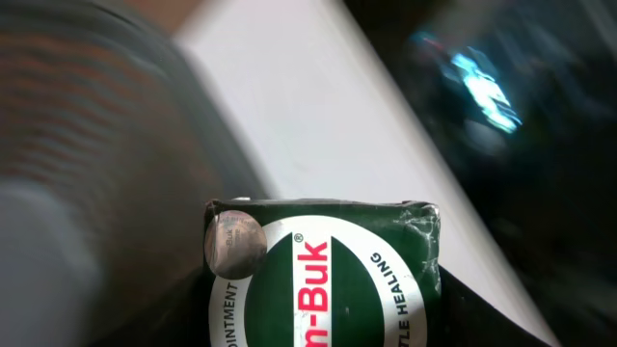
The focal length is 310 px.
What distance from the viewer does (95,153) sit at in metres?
0.319

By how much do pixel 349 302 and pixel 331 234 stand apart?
0.017 m

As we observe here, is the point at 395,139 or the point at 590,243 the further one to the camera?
the point at 590,243

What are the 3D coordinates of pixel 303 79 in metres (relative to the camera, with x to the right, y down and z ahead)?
(-0.011, -0.127, 0.423)

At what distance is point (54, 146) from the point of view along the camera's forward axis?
0.321m

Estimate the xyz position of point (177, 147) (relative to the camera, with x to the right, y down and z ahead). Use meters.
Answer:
(-0.123, -0.024, 0.287)

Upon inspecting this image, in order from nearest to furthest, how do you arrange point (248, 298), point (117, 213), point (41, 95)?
point (248, 298)
point (41, 95)
point (117, 213)

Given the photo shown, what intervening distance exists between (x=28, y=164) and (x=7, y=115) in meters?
0.083

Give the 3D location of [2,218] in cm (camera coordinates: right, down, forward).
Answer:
(-31.8, 4.6, 31.9)

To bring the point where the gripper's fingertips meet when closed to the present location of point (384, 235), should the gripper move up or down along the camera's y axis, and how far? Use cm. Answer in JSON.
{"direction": "up", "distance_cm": 1.9}

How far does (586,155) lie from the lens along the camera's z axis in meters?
0.539

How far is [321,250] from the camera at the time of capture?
0.253ft

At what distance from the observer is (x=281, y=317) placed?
7.7cm

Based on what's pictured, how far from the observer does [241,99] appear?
1.239ft

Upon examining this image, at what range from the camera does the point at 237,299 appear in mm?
78

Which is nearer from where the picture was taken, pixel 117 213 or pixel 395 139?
pixel 117 213

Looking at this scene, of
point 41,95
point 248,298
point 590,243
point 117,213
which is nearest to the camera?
point 248,298

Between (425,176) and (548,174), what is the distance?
23.4 cm

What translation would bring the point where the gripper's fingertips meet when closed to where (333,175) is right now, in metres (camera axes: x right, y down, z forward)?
(0.031, -0.031, 0.344)

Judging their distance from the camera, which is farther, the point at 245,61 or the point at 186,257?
the point at 245,61

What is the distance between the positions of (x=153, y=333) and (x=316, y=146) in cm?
37.5

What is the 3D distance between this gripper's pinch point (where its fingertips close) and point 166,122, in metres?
0.243

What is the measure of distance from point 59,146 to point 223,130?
169 mm

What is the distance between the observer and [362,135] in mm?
474

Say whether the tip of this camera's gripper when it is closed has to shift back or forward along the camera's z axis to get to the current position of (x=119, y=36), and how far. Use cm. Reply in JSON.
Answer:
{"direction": "forward", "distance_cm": 15.5}

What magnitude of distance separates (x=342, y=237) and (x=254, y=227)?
0.022 meters

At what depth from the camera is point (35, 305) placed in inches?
12.10
